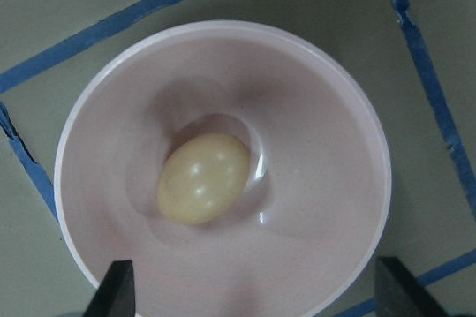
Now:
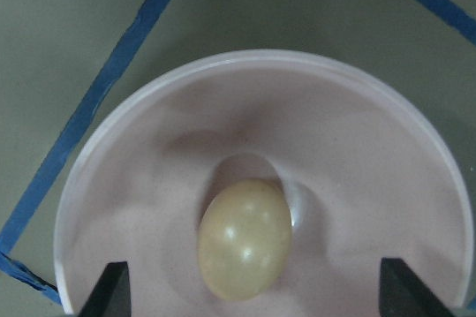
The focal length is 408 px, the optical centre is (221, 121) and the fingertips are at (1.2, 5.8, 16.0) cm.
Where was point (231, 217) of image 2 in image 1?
[201, 157]
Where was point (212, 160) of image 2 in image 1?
[207, 108]
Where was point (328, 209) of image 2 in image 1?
[274, 192]
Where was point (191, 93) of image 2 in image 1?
[227, 46]
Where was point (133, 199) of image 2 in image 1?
[133, 105]
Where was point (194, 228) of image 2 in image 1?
[166, 153]
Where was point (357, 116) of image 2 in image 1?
[337, 130]
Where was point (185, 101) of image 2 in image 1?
[219, 50]
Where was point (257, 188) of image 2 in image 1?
[236, 144]
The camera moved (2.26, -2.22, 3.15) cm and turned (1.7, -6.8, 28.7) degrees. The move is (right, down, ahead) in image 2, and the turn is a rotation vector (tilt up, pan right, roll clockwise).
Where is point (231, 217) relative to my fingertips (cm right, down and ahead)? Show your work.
In image 1: (201, 157)
Lens distortion: small
With the camera's turn undone = (201, 157) rotated by (-1.7, 6.8, -28.7) degrees = (270, 162)
Shift in y = 162 − 217 = -55 px
Pixels from centre = 162 − 121 = 41 px
Depth = (focal length × move down − pixels from centre × move ahead) / shift = (408 × (-2.22) − 41 × 3.15) / (-55) = (-905.76 − 129.15) / (-55) = -1034.91 / (-55) = 18.8 cm
Right of the camera = (x − centre x) × depth / focal length = (231 − 221) × 18.8 / 408 = 0.5 cm
Down from the camera = (y − centre y) × depth / focal length = (217 − 121) × 18.8 / 408 = 4.4 cm
Offset = (right, down, depth) − fingertips = (0.5, 4.4, 18.8) − (1.2, 5.8, 16.0) = (-0.7, -1.4, 2.8) cm
Is that point where the fingertips would close? no
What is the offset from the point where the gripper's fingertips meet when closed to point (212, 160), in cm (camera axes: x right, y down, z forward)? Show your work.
In image 1: (207, 108)
Lens distortion: small
With the camera's turn undone = (207, 108) rotated by (-1.7, 6.8, -28.7) degrees = (252, 116)
Shift in y = 116 − 160 = -44 px
Pixels from centre = 116 − 121 = -5 px
Depth = (focal length × move down − pixels from centre × move ahead) / shift = (408 × (-2.22) − (-5) × 3.15) / (-44) = (-905.76 − (-15.75)) / (-44) = -890.01 / (-44) = 20.2 cm
Right of the camera = (x − centre x) × depth / focal length = (212 − 221) × 20.2 / 408 = -0.4 cm
Down from the camera = (y − centre y) × depth / focal length = (160 − 121) × 20.2 / 408 = 1.9 cm
Offset = (right, down, depth) − fingertips = (-0.4, 1.9, 20.2) − (1.2, 5.8, 16.0) = (-1.6, -3.9, 4.2) cm
Is that point where the fingertips would close? no
